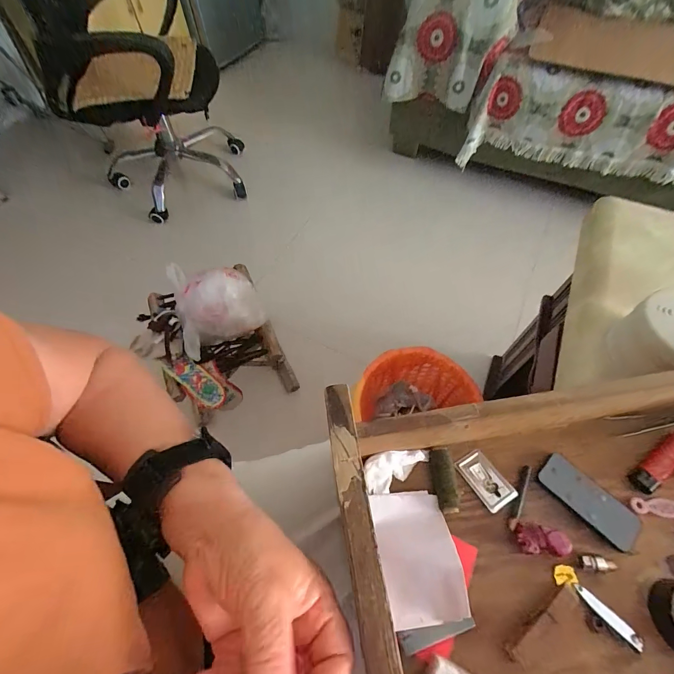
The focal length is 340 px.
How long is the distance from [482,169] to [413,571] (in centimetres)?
149.3

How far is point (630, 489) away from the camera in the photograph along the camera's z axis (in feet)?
1.076

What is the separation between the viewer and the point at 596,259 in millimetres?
518

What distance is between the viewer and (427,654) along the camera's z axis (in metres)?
0.264

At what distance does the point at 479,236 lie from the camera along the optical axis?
1.540 meters

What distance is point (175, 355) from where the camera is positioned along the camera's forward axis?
712 millimetres

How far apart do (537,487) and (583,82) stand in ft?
4.381

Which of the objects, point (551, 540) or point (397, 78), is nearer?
point (551, 540)

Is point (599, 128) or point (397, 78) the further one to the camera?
point (397, 78)

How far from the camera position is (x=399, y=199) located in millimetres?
1582

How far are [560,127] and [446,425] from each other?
136.2 centimetres

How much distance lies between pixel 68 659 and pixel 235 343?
62.4cm

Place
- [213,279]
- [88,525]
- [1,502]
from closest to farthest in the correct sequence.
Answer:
1. [1,502]
2. [88,525]
3. [213,279]

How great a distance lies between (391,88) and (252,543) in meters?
1.741

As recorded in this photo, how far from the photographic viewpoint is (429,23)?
4.048 feet

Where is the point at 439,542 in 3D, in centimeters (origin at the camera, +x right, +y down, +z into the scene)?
(8.8, 17.7, 29.4)

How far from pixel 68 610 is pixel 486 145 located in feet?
5.209

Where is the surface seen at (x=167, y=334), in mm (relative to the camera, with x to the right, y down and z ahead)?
(-352, -5, 709)

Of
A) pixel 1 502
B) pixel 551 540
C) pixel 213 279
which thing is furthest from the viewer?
pixel 213 279

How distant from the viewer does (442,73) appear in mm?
1236

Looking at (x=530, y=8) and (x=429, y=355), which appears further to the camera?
(x=530, y=8)

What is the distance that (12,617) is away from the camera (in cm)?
14.7

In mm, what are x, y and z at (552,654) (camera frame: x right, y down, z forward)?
(164, 241, 260)
